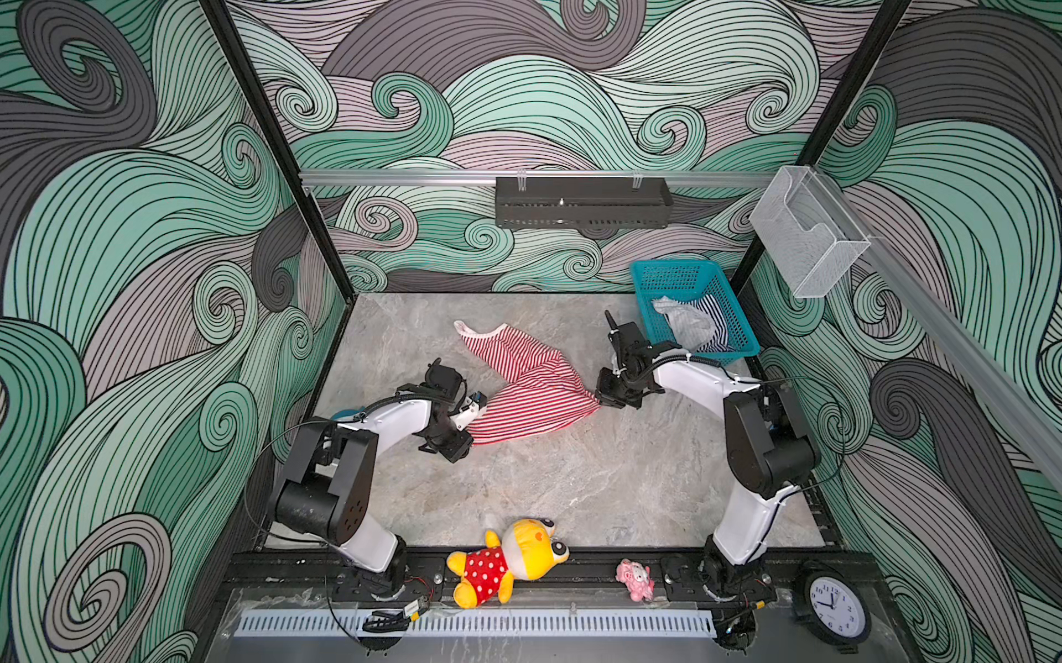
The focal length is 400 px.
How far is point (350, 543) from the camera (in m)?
0.52
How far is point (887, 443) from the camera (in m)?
0.75
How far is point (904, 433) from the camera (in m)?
0.72
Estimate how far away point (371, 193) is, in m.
1.02
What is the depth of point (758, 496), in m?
0.52
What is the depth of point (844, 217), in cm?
80.8
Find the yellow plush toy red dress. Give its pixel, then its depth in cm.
(527, 550), 71.5 cm
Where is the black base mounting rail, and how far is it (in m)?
(261, 581), 0.754 m
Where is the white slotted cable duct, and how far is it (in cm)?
(247, 622), 71.0 cm
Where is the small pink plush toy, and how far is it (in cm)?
(639, 580), 71.6 cm
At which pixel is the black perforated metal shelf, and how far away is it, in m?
(636, 201), 0.970 m
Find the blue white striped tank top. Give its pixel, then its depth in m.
(719, 343), 1.046 m
